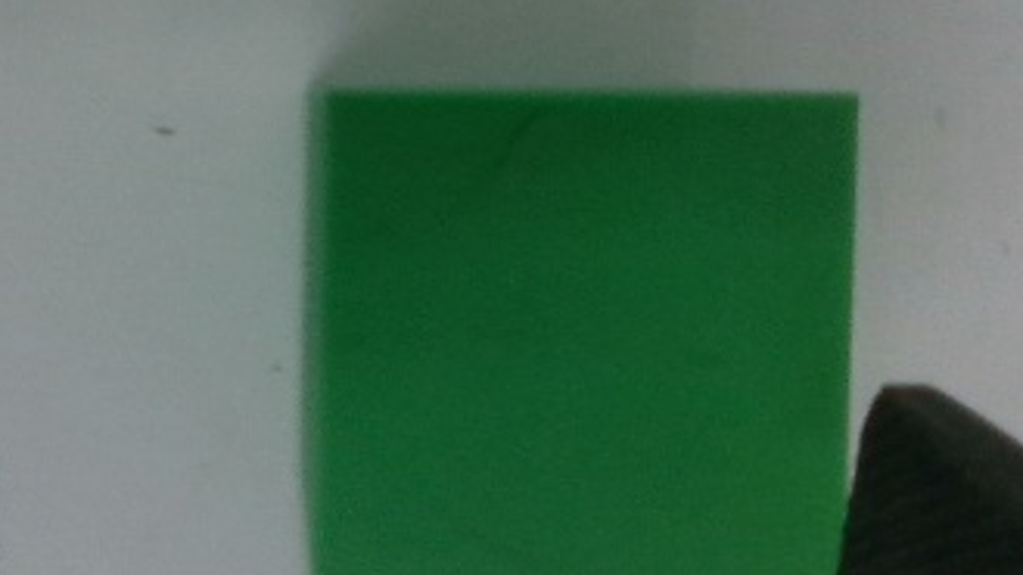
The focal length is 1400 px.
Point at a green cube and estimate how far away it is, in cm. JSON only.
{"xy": [579, 271], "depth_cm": 14.6}
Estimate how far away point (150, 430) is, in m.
0.184
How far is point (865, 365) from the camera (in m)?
0.189
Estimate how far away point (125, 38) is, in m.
0.180
